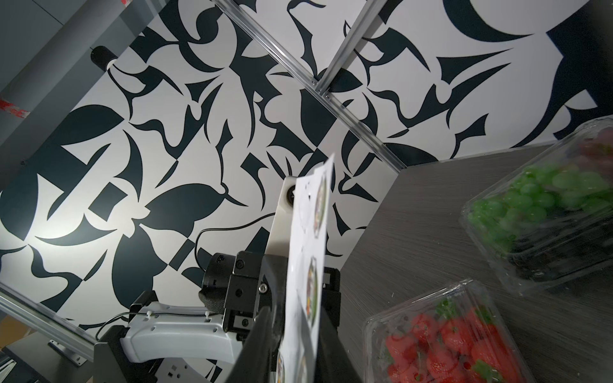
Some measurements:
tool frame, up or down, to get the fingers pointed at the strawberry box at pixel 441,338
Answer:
down
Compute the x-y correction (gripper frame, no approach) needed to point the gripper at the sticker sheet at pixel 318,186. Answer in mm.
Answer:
8 millimetres right, 54 millimetres up
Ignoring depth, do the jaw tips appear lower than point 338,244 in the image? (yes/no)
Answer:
yes
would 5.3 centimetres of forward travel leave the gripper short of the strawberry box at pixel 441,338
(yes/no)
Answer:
yes
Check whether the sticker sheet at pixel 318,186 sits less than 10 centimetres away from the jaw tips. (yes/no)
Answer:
yes
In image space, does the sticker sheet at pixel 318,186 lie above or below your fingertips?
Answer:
above
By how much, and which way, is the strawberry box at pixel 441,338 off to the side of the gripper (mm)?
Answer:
202 millimetres right
